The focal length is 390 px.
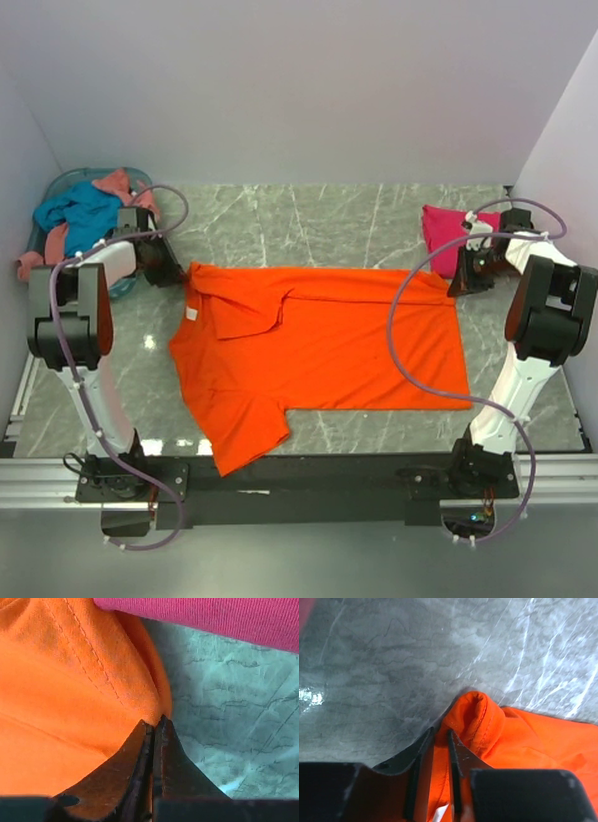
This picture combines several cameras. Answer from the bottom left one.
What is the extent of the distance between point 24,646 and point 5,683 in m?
0.051

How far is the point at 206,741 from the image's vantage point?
6.05 inches

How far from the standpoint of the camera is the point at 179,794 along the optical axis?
0.080 meters

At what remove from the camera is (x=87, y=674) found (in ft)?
0.426

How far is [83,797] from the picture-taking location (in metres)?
0.079

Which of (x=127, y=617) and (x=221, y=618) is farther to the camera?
(x=127, y=617)

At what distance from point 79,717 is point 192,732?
0.154 ft

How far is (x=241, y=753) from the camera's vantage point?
150 millimetres

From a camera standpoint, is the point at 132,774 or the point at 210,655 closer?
the point at 132,774

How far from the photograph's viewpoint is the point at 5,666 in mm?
170

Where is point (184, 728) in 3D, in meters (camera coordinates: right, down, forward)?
(0.014, 0.007, 0.155)

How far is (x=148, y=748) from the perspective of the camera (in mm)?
113

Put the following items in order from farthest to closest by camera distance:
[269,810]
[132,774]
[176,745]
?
[176,745] > [132,774] > [269,810]

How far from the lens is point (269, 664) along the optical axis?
128 millimetres

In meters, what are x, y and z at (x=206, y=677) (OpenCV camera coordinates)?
(0.021, -0.012, 0.140)

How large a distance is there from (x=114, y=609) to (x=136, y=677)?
0.95 inches

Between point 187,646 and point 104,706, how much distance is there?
4.3 centimetres

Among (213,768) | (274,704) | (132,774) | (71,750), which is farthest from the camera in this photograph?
(71,750)

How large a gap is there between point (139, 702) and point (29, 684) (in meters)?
0.059

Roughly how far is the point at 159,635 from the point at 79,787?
71mm

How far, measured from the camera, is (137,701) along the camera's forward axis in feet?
0.440

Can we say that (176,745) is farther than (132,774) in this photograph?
Yes

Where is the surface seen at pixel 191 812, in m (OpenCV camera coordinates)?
(0.004, 0.009, 0.034)
